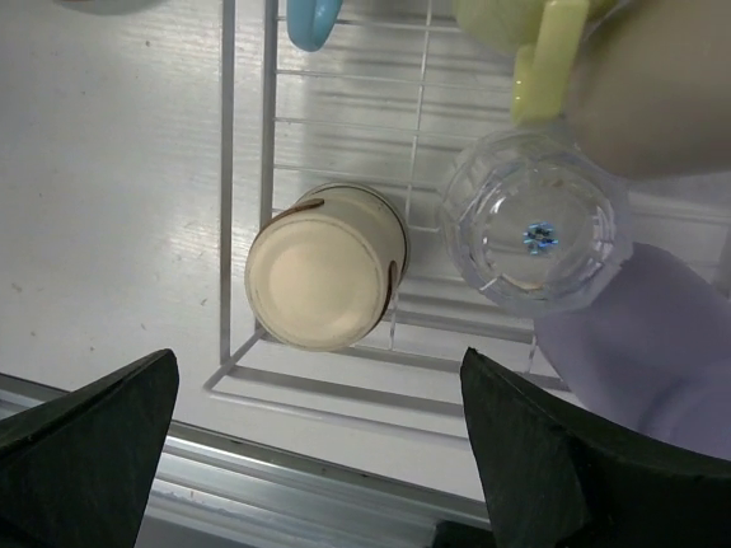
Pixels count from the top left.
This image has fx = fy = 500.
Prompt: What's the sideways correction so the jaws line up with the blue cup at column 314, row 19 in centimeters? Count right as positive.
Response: -0.5

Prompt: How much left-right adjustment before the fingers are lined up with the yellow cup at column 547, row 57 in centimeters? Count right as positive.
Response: +8.6

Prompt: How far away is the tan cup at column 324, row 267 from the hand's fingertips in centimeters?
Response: 7.4

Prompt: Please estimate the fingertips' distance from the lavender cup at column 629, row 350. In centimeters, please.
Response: 11.5

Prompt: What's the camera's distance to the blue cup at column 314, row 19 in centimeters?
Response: 22.7

